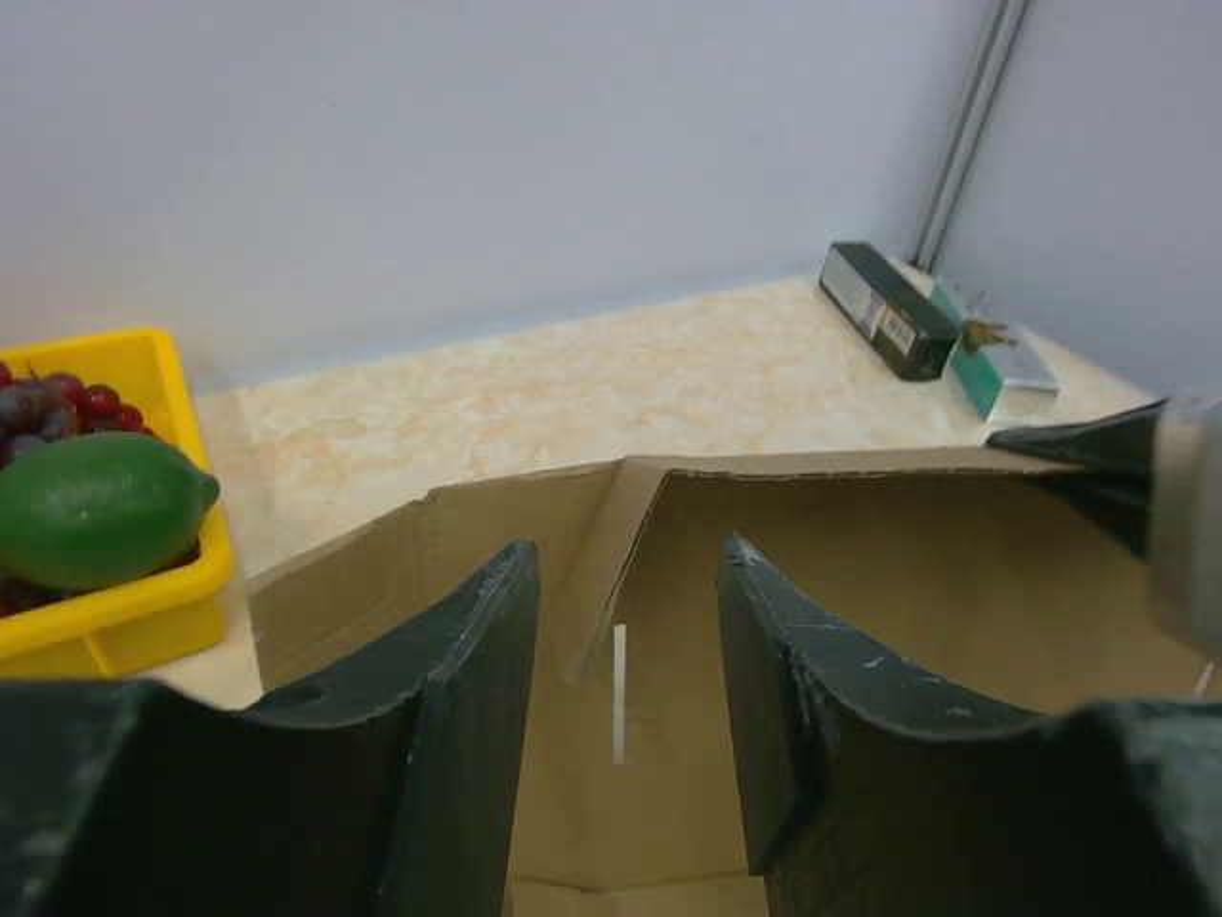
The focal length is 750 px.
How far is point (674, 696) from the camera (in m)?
0.273
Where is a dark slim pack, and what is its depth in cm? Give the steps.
Location: (909, 333)
Edges: (864, 333), (911, 285)
Span in pixels = sqrt((911 - 864)^2 + (333 - 285)^2) = 67 px
Real span: about 5.8 cm
Depth = focal length * real span / span in pixels = 750 * 5.8 / 67 = 64.9 cm
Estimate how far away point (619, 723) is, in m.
0.273
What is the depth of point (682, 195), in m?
0.681
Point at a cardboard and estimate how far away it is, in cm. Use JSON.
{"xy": [944, 554], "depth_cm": 27.5}
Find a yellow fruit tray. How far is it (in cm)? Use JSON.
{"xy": [138, 625], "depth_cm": 33.5}
